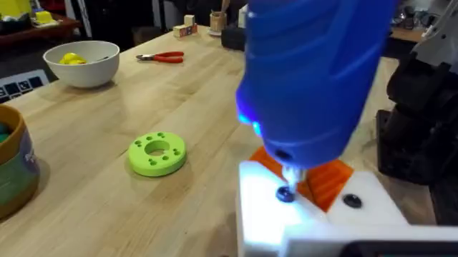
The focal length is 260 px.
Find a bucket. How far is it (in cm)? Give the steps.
Position in the image: (14, 168)
Edge pixels: (20, 113), (20, 208)
Size in the image = 208 - 113 = 95 px
Real size ≈ 12.0 cm
Distance from the camera = focal length · real size / size in the image = 260 · 12.0 / 95 = 32.8 cm
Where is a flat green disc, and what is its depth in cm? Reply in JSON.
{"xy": [158, 153], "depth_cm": 42.0}
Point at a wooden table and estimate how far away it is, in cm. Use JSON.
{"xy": [108, 115], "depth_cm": 51.0}
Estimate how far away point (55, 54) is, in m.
0.58
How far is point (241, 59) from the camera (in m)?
0.78
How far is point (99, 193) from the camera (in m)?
0.35
